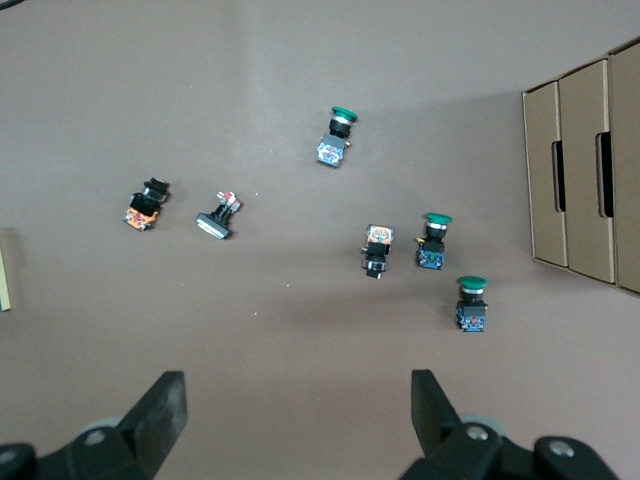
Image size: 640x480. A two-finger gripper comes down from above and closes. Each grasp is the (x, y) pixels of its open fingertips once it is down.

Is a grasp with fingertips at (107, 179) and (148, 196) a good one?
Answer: No

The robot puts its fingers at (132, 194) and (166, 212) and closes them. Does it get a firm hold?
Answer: Yes

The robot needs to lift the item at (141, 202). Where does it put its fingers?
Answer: [[135, 191], [164, 214]]

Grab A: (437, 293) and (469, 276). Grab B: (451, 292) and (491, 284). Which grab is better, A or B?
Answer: B

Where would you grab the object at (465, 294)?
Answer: [[451, 301], [488, 302]]

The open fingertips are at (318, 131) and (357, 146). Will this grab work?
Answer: Yes

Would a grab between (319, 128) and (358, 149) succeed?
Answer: Yes

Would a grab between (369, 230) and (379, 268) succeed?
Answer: No

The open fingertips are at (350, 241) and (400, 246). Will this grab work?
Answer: Yes

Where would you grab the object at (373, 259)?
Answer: [[355, 244], [393, 254]]

